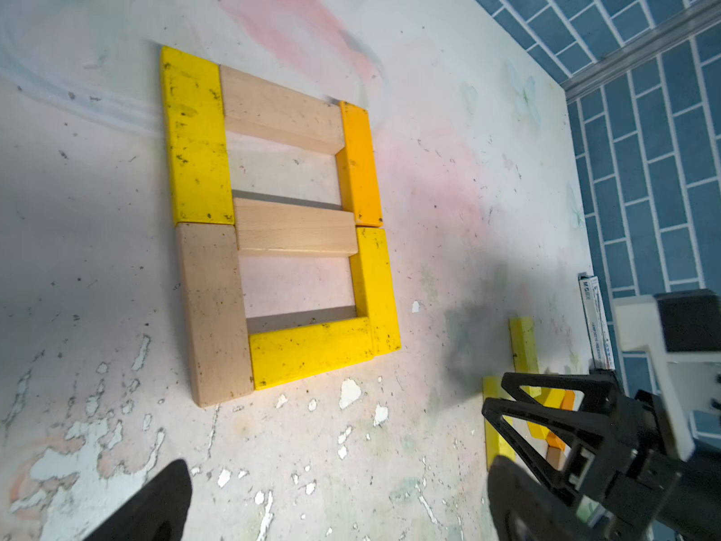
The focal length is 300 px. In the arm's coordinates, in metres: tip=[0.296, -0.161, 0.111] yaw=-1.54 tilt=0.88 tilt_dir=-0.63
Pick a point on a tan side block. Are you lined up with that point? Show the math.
Tan side block: pixel (221, 365)
Going straight down, the gripper lands at: (235, 412)
Error right in the image ≈ -0.013 m
Error up in the image ≈ 0.025 m
Image right, in the arm's axes = (cos(yaw), sin(yaw)) = (cos(-1.54), sin(-1.54)) = (0.031, -1.000)
Image up, in the arm's axes = (-sin(yaw), cos(yaw)) = (1.000, 0.031)
Move = error right × image right + error up × image up = -0.013 × (0.031, -1.000) + 0.025 × (1.000, 0.031) = (0.025, 0.014) m
Target = tip + move = (0.296, -0.161) + (0.025, 0.014) = (0.321, -0.147) m
Distance to move = √(0.025² + 0.014²) = 0.029 m
Lined up (within 0.02 m)? 0.029 ≥ 0.02, so no
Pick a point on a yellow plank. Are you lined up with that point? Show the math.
Yellow plank: pixel (191, 75)
Going straight down, the gripper lands at: (235, 412)
Error right in the image ≈ -0.040 m
Error up in the image ≈ 0.172 m
Image right, in the arm's axes = (cos(yaw), sin(yaw)) = (cos(-1.54), sin(-1.54)) = (0.031, -1.000)
Image up, in the arm's axes = (-sin(yaw), cos(yaw)) = (1.000, 0.031)
Move = error right × image right + error up × image up = -0.040 × (0.031, -1.000) + 0.172 × (1.000, 0.031) = (0.171, 0.045) m
Target = tip + move = (0.296, -0.161) + (0.171, 0.045) = (0.467, -0.116) m
Distance to move = √(0.171² + 0.045²) = 0.177 m
Lined up (within 0.02 m)? 0.177 ≥ 0.02, so no
